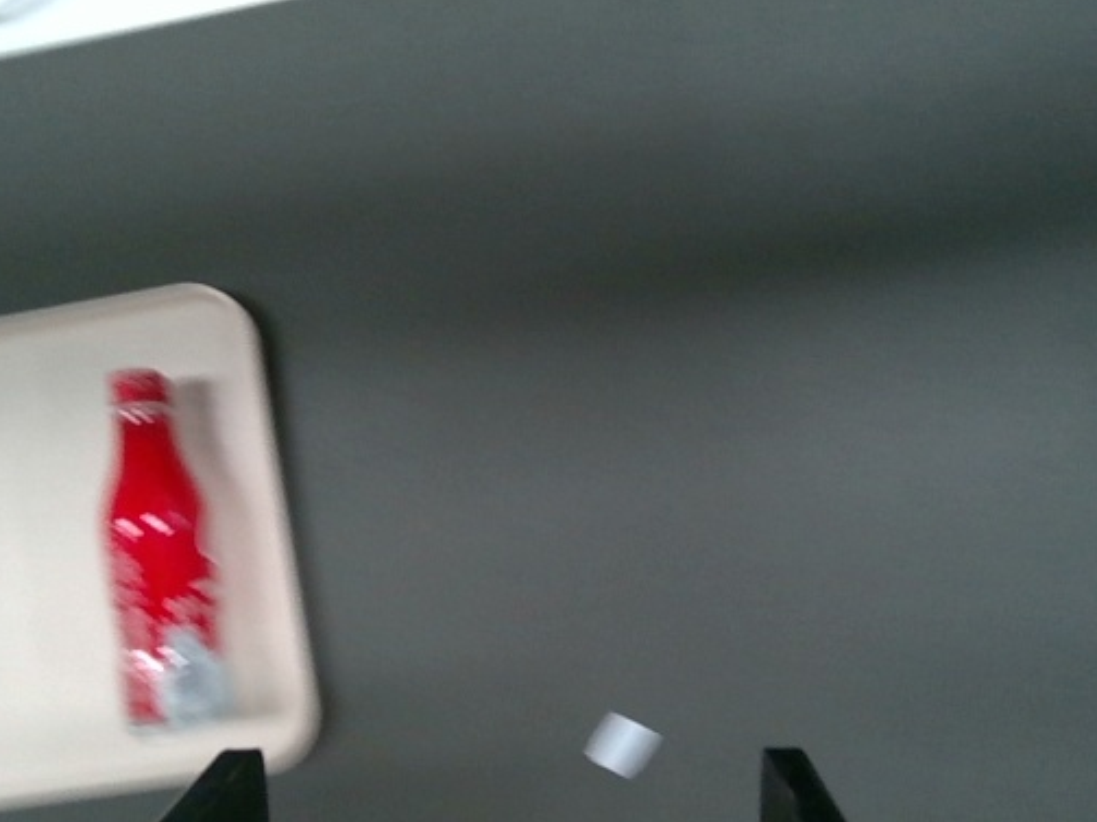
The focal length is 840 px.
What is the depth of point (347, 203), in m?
0.467
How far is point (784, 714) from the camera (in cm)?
44.5
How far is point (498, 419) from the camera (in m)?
0.459
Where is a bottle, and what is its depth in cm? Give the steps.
Location: (162, 574)
Edges: (136, 370), (181, 727)
Apparent size = sqrt((181 - 136)^2 + (727 - 370)^2) = 360 px
Actual size: about 19.5 cm
Distance from the camera = focal length * actual size / apparent size = 840 * 19.5 / 360 = 45.5 cm
